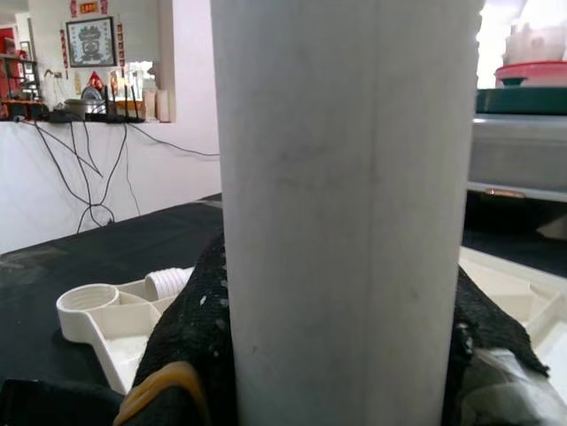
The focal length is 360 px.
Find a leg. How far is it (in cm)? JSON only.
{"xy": [345, 203], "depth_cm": 5.5}
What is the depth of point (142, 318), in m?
0.323
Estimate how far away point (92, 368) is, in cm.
29.0
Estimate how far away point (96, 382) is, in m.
0.275
